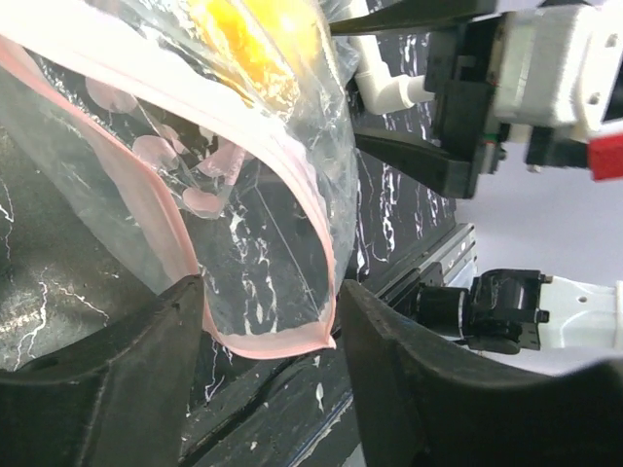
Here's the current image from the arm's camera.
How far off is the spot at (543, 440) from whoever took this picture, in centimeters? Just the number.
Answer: 4.5
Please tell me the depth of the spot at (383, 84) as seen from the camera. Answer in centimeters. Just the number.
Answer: 43.5
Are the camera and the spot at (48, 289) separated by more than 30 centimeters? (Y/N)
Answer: N
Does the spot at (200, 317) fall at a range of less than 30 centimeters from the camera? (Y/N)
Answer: Y
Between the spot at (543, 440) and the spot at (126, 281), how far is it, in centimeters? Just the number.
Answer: 22.1
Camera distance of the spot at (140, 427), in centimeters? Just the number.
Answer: 8.2
